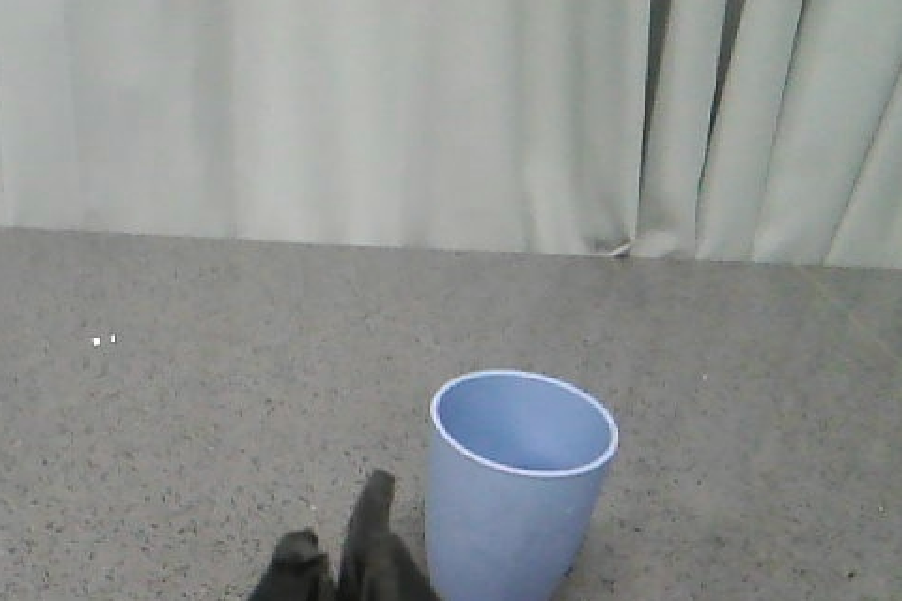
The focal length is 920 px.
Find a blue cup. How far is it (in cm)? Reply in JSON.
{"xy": [523, 446], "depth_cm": 44.2}
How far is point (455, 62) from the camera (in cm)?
71.2
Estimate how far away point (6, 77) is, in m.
0.70
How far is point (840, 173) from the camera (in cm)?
78.2
